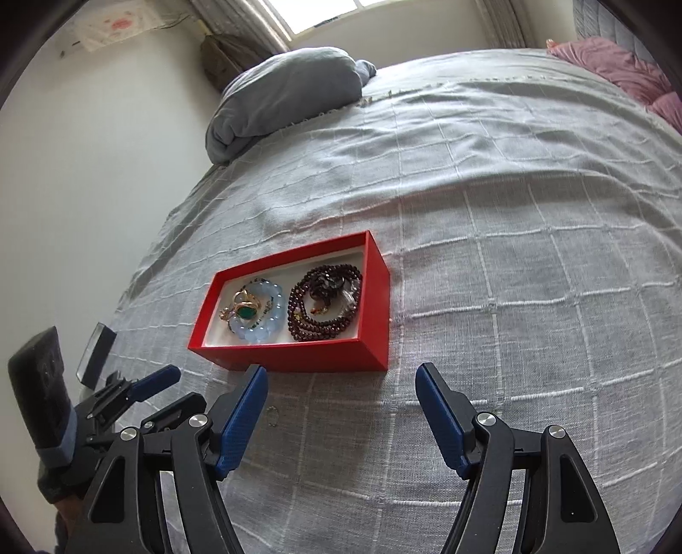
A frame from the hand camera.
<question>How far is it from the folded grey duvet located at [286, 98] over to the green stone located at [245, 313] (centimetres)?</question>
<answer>71.3</answer>
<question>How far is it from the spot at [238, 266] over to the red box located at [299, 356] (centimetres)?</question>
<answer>12.7</answer>
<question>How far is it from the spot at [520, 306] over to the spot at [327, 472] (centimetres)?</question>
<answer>18.9</answer>
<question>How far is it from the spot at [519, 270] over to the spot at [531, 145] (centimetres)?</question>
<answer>22.6</answer>
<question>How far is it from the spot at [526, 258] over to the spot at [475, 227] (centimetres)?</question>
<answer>5.8</answer>
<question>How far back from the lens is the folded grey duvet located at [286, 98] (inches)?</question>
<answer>23.4</answer>
